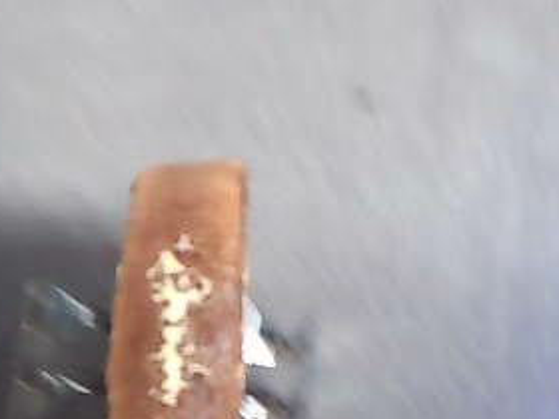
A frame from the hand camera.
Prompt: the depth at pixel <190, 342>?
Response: 11.0 cm.

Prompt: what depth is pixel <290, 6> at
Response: 32.9 cm.

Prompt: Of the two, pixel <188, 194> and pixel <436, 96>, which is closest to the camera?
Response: Pixel <188, 194>.

